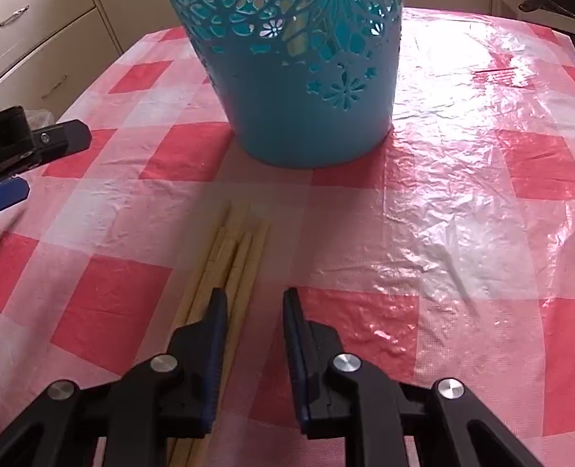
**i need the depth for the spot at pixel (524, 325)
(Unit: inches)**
4.2 in

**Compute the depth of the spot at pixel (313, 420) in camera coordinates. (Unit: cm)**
6.7 cm

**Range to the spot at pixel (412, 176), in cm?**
16.3 cm

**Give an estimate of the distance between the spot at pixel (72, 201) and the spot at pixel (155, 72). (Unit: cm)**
16.8 cm

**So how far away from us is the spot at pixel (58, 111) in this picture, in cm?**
98.3 cm

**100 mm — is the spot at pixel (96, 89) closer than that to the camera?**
no

